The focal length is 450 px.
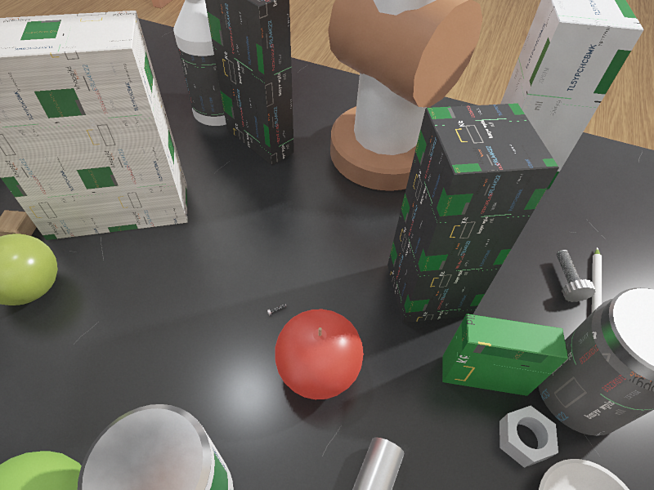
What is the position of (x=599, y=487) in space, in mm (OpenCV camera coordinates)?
(211, 188, 352)

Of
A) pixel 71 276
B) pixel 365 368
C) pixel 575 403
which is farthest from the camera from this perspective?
pixel 71 276

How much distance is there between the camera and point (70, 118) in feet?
1.263

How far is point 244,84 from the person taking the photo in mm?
517

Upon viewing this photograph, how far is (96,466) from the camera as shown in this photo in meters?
0.258

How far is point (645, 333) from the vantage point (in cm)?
30.6

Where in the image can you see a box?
[464, 207]

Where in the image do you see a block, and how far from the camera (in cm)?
(15,223), 47.3 cm

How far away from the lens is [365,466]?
34.4 centimetres

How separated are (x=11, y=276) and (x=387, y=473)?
1.179 feet

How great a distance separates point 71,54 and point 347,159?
0.296 meters

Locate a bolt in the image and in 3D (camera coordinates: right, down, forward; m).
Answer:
[575,285], at (0.245, 0.040, 0.448)

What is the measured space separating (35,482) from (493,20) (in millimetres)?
2578

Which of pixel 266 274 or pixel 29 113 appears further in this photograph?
pixel 266 274

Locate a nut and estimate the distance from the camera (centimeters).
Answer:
(537, 427), 37.7 centimeters

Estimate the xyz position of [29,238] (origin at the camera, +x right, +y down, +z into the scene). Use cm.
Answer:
(-27.9, -0.6, 42.5)

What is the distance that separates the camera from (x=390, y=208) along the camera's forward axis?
1.761 feet

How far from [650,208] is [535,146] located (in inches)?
13.88

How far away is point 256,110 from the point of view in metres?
0.528

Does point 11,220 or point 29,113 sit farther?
point 11,220

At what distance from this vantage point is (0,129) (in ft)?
1.246
